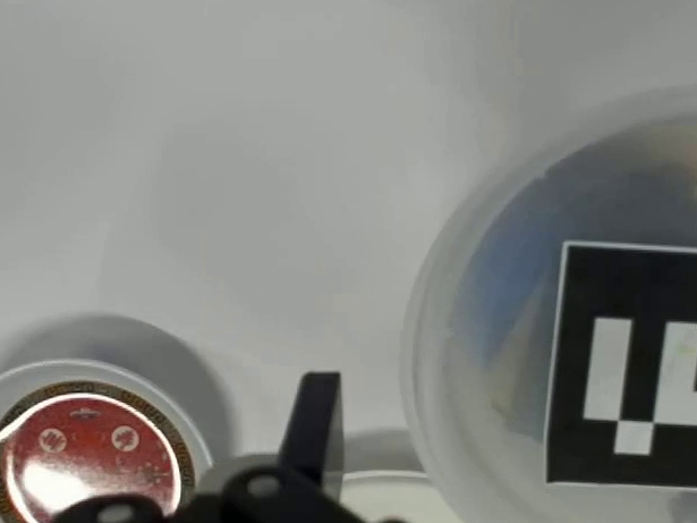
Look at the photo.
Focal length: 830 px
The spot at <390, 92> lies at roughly 25.1 centimeters from the camera.
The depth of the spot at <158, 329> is 27.0 centimeters.
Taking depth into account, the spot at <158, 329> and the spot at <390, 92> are 10.5 centimeters apart.
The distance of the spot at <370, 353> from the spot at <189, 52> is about 10.7 centimeters.
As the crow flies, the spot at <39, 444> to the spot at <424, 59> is 17.2 centimeters.
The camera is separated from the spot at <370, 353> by 26.8 centimeters.
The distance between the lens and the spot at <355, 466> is 27.6 centimeters.
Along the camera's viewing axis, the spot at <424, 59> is 24.8 centimeters out.
